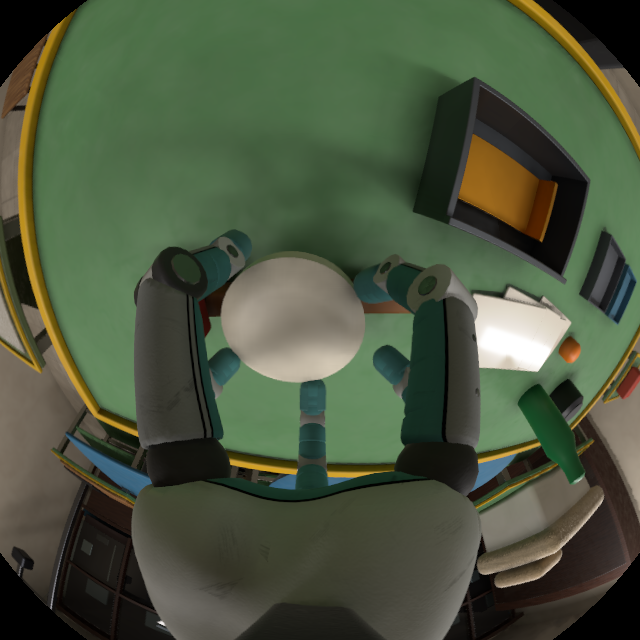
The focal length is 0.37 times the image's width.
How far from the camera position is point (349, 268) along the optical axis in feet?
0.59

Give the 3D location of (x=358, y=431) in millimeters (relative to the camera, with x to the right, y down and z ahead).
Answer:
(52, 151, 297)

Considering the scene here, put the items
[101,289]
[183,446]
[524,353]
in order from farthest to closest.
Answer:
[524,353] > [101,289] > [183,446]

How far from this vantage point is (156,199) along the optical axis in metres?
0.14

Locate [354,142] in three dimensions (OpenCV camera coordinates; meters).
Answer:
(0.023, -0.121, 0.130)

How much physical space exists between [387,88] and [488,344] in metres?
0.25

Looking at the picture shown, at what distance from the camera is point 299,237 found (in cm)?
16.6

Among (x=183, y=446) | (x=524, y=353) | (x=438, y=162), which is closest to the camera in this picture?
(x=183, y=446)

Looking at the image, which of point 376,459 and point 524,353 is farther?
point 376,459

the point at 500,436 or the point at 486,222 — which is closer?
the point at 486,222

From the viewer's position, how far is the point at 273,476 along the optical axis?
1857 mm

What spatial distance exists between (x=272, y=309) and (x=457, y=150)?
138 millimetres

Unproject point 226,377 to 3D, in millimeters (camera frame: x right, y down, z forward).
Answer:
(-58, 36, 138)

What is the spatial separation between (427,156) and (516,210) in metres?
0.09

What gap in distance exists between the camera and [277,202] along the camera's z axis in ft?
0.50

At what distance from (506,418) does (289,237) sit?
18.27 inches

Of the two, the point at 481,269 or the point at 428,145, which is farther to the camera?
the point at 481,269

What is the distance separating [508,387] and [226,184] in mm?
420

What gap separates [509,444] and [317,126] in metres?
0.69

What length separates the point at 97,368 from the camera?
0.24 metres

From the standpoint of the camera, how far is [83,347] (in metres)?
0.22

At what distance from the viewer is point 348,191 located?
0.15m

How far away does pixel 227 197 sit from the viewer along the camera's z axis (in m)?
0.15
